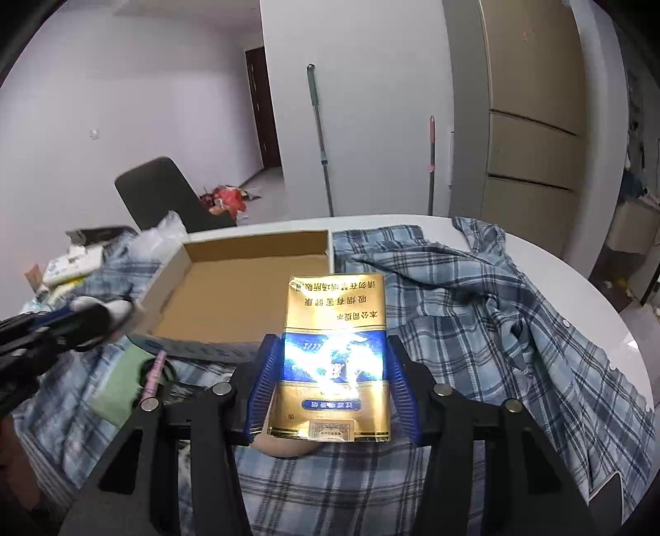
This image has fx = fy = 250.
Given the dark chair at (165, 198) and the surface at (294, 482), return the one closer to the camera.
The surface at (294, 482) is closer to the camera.
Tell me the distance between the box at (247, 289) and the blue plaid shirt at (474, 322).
Around 272 millimetres.
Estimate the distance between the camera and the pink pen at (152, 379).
185 millimetres.
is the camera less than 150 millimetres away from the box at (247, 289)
no
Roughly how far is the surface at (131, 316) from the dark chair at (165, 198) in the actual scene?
Approximately 967 millimetres.
